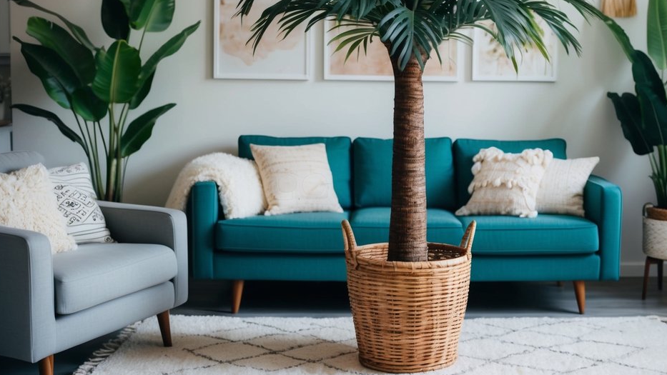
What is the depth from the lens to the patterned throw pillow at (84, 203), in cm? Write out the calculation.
Edges: (66, 165), (92, 242)
True span across the view ≈ 35.2 cm
Span in the image = √((92 − 66)² + (242 − 165)²) = 81 px
Focal length ≈ 720 px
Distance from the camera = focal length × true span / span in the image = 720 × 35.2 / 81 = 312.9 cm
